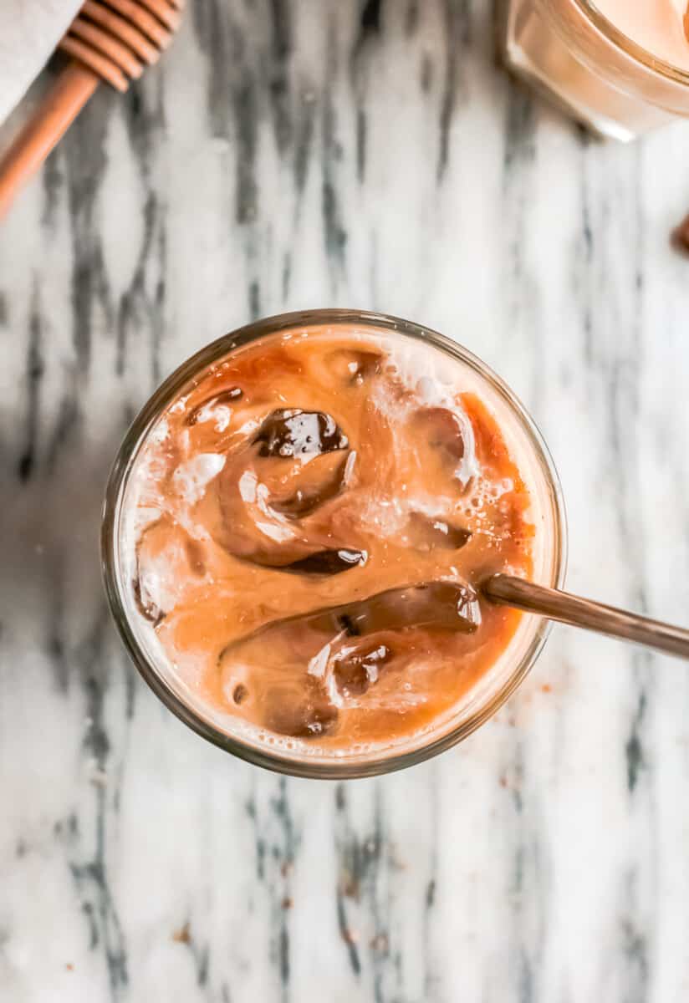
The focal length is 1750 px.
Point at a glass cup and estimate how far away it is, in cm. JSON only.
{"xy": [487, 683], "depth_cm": 32.4}
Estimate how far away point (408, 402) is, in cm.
32.3
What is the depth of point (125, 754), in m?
0.36
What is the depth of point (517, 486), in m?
0.33
